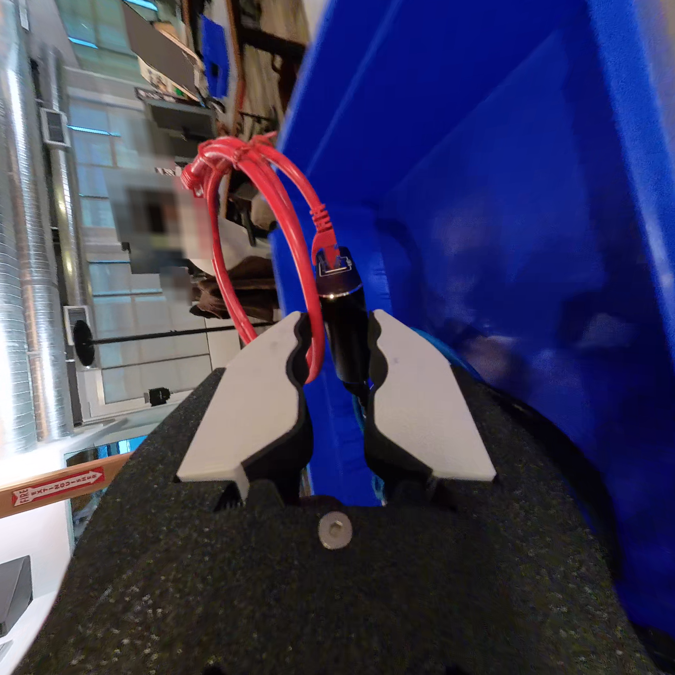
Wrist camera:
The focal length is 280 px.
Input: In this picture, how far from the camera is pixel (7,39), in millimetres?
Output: 3885 mm.
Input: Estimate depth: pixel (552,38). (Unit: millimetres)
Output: 133 mm.
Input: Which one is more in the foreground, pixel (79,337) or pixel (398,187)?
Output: Pixel (398,187).
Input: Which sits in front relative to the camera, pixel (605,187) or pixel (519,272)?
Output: Pixel (605,187).
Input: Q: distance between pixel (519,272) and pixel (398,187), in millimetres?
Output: 129 mm.
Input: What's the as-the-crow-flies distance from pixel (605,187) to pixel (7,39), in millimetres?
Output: 7201 mm.
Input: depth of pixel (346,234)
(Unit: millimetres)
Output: 257 mm.
